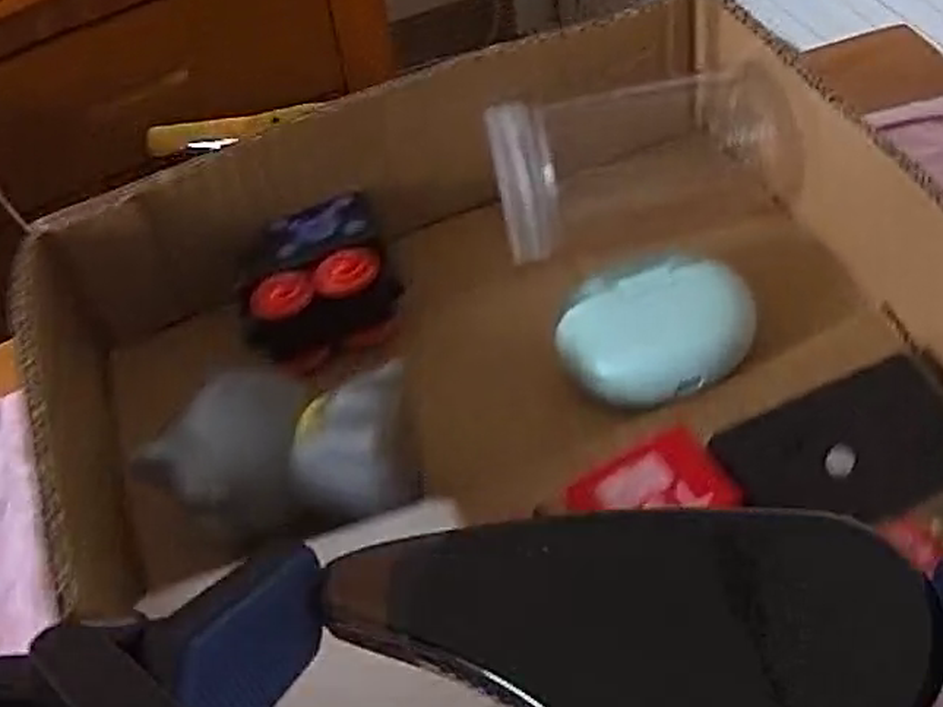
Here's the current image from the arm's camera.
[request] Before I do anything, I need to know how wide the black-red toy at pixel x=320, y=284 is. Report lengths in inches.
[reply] 1.9 in.
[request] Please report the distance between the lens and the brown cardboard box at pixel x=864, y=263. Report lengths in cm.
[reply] 33.9 cm.
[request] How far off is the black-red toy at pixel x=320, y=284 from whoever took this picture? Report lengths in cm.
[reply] 32.3 cm.
